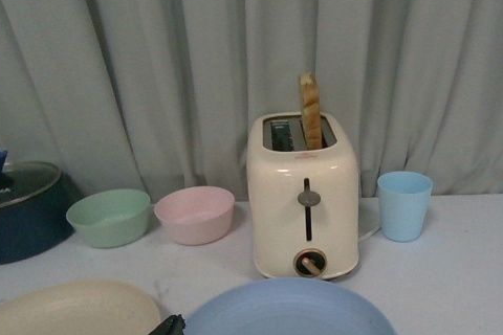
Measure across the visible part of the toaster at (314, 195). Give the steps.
True size ≈ 12.5 cm
Edge pixels: (248, 195), (357, 195)
Size in the image = 357 − 248 = 109 px
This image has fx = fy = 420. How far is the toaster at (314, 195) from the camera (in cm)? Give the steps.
Distance = focal length × true size / size in the image = 420 × 12.5 / 109 = 48.2 cm
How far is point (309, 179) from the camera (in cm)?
44.8
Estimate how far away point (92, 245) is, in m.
0.621
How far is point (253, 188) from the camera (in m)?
0.477
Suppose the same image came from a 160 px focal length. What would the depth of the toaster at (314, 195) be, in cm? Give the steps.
Distance = focal length × true size / size in the image = 160 × 12.5 / 109 = 18.3 cm
